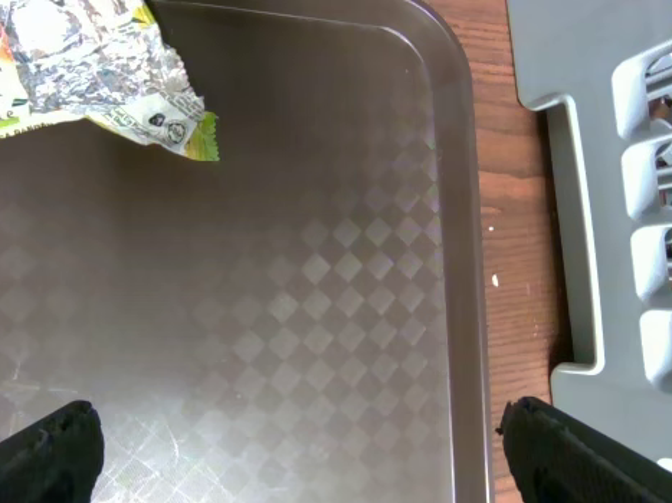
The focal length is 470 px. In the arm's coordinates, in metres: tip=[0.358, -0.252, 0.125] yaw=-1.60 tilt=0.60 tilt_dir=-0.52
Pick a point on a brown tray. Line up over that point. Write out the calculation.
Brown tray: at (236, 296)
Where the gripper would land: (210, 348)
Offset right in the picture ≈ 0.011 m
Offset up in the picture ≈ 0.024 m
Picture right, in the arm's axes = (cos(yaw), sin(yaw)) = (cos(-1.60), sin(-1.60)) = (-0.029, -1.000)
Picture up, in the arm's axes = (-sin(yaw), cos(yaw)) = (1.000, -0.029)
Move = offset right × picture right + offset up × picture up = 0.011 × (-0.029, -1.000) + 0.024 × (1.000, -0.029) = (0.024, -0.012) m
New position = tip + move = (0.358, -0.252) + (0.024, -0.012) = (0.382, -0.264) m
Length of the move = √(0.024² + (-0.012)²) = 0.027 m
Already lined up (within 0.02 m)? 0.027 ≥ 0.02, so no
